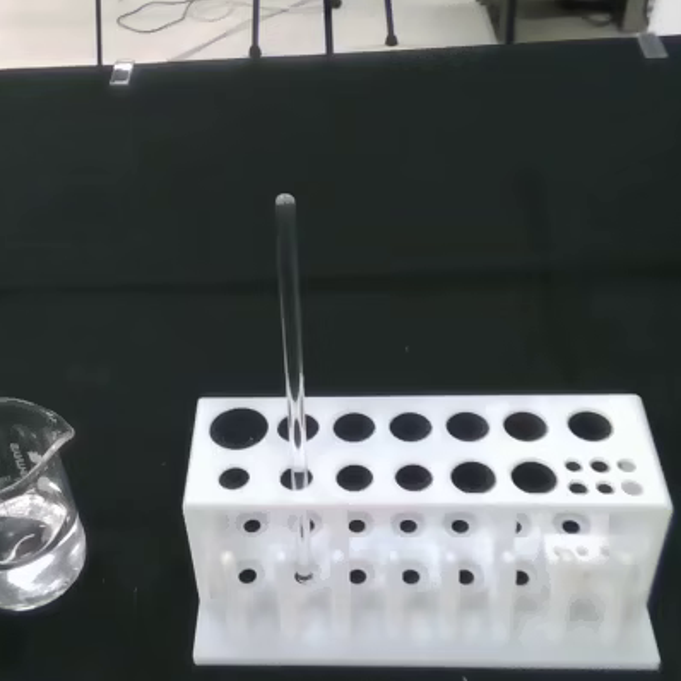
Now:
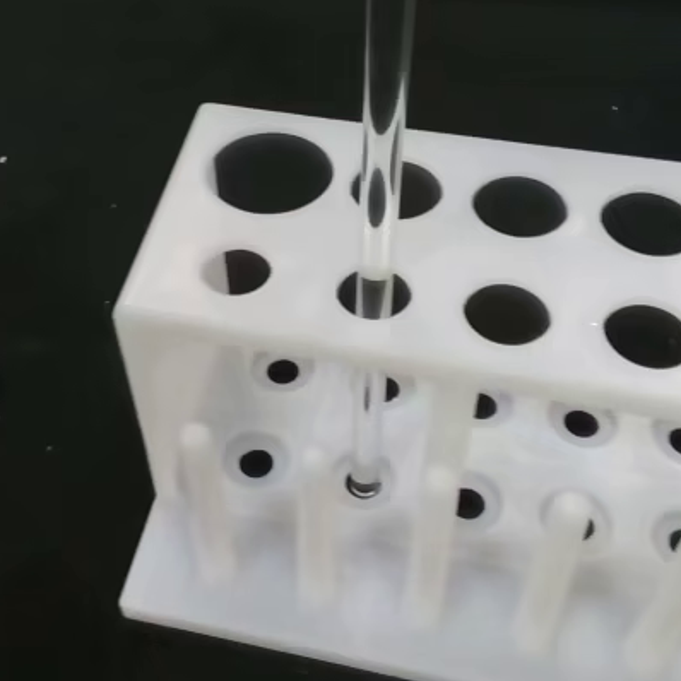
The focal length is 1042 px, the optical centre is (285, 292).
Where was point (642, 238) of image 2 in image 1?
[407, 434]
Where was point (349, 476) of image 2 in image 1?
[297, 573]
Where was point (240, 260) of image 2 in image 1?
[234, 473]
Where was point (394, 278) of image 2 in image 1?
[306, 469]
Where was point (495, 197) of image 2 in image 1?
[342, 424]
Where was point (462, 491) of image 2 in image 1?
[354, 571]
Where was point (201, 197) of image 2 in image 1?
[210, 445]
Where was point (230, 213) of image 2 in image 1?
[225, 451]
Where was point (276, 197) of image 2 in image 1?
[244, 440]
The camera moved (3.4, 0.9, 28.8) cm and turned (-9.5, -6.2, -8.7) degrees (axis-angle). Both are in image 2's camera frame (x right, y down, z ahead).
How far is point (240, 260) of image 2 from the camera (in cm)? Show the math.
Match in image 1: (234, 473)
Lens distortion: small
Corrected for the turn = (234, 473) rotated by (9.5, 6.2, 8.7) degrees = (333, 298)
Parallax in x = 333 - 240 = 93 px
Pixels from centre = 333 - 285 = 48 px
Depth = (focal length · move right - pixels from centre · move ahead) / parallax = (1042 · 3.4 - 48 · 28.8) / 93 = (3542.8 - 1382.4) / 93 = 2160.4 / 93 = 23.2 cm
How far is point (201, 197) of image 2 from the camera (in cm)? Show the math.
Match in image 1: (210, 445)
Lens distortion: small
Corrected for the turn = (210, 445) rotated by (9.5, 6.2, 8.7) degrees = (314, 267)
Parallax in x = 314 - 201 = 113 px
Pixels from centre = 314 - 285 = 29 px
Depth = (focal length · move right - pixels from centre · move ahead) / parallax = (1042 · 3.4 - 29 · 28.8) / 113 = (3542.8 - 835.2) / 113 = 2707.6 / 113 = 24.0 cm
